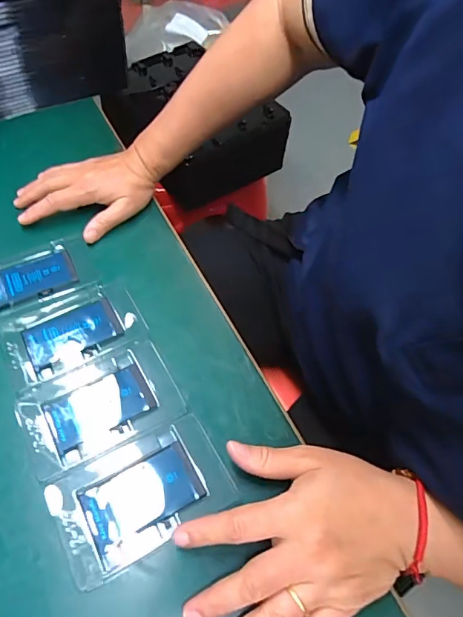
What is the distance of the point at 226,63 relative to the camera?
1.327 feet

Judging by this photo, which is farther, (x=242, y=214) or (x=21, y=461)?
(x=242, y=214)

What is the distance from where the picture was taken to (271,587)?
0.967 ft

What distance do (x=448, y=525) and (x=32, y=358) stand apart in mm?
330

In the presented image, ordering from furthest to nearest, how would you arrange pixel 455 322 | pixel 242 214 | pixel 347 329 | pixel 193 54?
pixel 193 54 > pixel 242 214 > pixel 347 329 > pixel 455 322

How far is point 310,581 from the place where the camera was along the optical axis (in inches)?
11.73

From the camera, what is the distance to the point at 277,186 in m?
0.975

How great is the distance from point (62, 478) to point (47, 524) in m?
0.032

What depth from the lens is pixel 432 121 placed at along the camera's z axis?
0.235 meters

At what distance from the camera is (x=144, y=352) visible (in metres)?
0.395

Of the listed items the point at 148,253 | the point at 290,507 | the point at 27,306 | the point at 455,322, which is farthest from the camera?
the point at 148,253

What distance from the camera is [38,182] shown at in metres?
0.462

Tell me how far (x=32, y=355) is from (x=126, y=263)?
134 millimetres

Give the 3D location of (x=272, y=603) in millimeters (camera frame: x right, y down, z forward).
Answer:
(20, 180, 294)

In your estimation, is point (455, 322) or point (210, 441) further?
point (210, 441)

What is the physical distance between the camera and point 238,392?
0.390 m

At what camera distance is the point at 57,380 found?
36.9 centimetres

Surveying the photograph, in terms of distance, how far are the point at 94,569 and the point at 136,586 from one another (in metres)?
0.030

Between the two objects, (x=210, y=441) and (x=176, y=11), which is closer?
(x=210, y=441)

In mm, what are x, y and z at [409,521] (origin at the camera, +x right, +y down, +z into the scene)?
(107, 135, 320)

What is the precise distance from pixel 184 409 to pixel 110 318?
0.112 m

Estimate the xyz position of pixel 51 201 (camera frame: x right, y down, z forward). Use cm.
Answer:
(-20.0, -11.7, 45.1)

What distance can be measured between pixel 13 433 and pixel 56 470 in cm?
4.7
